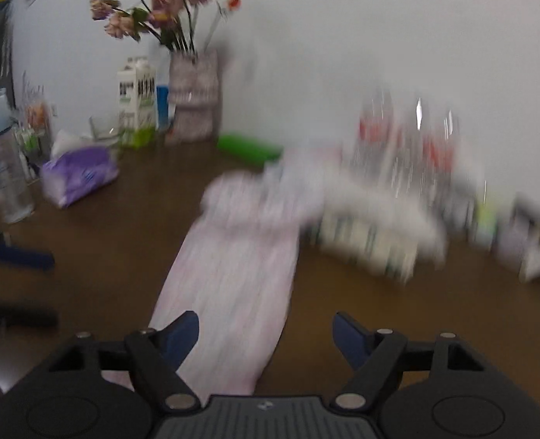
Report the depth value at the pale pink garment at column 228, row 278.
About 0.317 m.
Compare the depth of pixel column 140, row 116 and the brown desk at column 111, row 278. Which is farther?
Pixel column 140, row 116.
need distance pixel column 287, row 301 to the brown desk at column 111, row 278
About 0.210 m.
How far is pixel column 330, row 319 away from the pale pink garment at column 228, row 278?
About 0.122 m.
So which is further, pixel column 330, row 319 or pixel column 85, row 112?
Pixel column 85, row 112.
